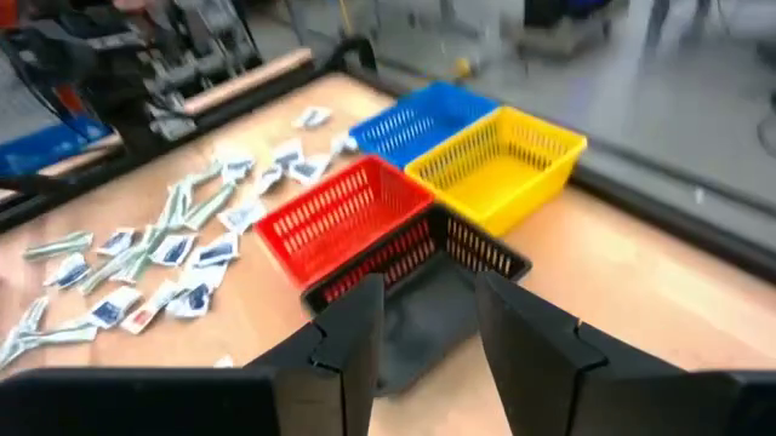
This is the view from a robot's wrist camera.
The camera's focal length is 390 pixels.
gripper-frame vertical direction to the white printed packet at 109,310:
down
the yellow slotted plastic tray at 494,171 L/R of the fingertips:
right
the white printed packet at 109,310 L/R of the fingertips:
left
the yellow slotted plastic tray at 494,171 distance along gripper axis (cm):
35.5
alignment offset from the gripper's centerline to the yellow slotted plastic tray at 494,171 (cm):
11.2 right and 5.3 down
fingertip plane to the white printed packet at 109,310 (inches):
10.2
